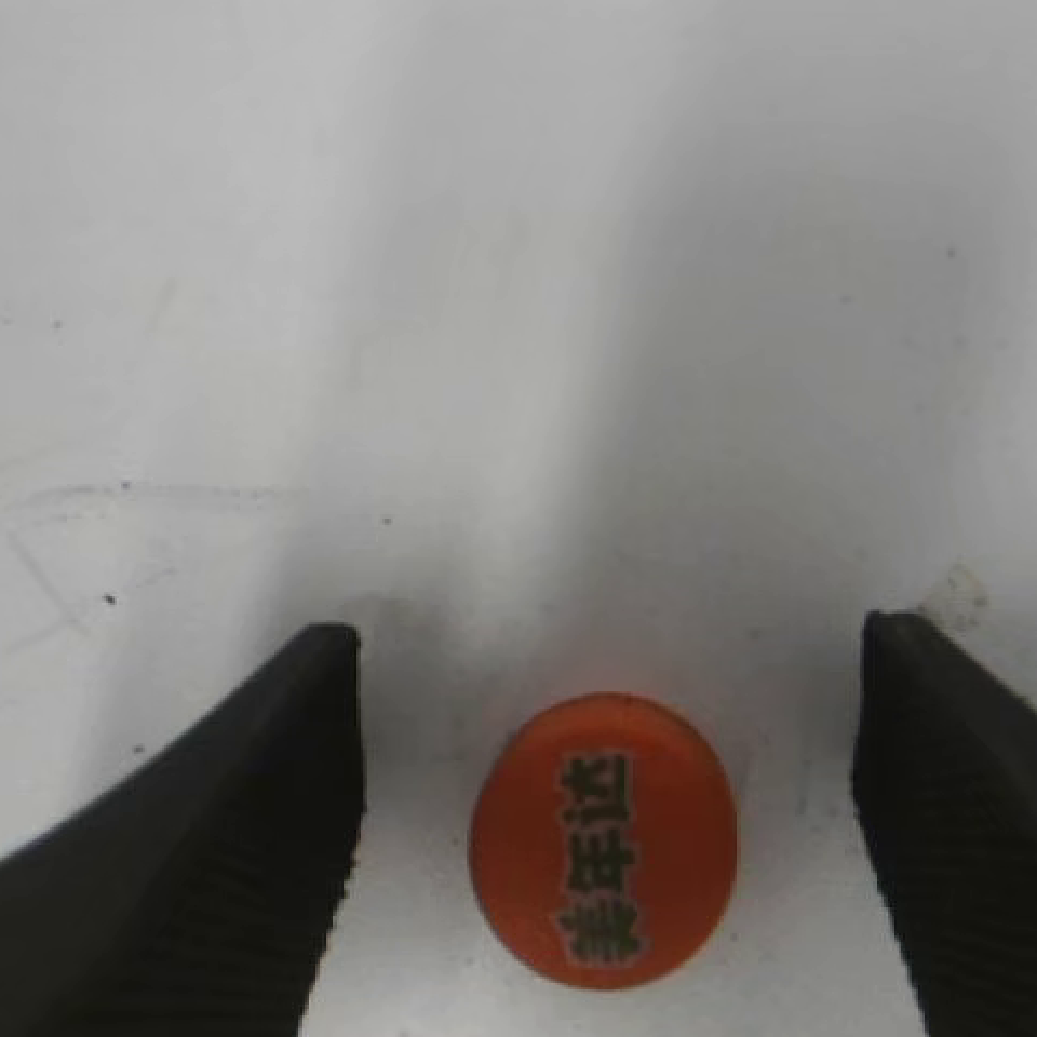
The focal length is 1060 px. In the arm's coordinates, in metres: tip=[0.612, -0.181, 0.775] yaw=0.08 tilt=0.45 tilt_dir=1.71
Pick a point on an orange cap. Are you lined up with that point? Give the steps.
Orange cap: pixel (603, 869)
Spot straight below the gripper: (614, 701)
Gap right in the picture ≈ -0.001 m
Gap up in the picture ≈ -0.016 m
Picture right, in the arm's axes = (cos(yaw), sin(yaw)) = (cos(0.08), sin(0.08)) = (0.997, 0.080)
Picture up, in the arm's axes = (-sin(yaw), cos(yaw)) = (-0.080, 0.997)
Move = gap right × picture right + gap up × picture up = -0.001 × (0.997, 0.080) + (-0.016) × (-0.080, 0.997) = (0.000, -0.016) m
New position = tip + move = (0.612, -0.181) + (0.000, -0.016) = (0.612, -0.197) m
Distance to move = √(0.000² + (-0.016)²) = 0.016 m
Lined up (within 0.02 m)? 0.016 < 0.02, so yes
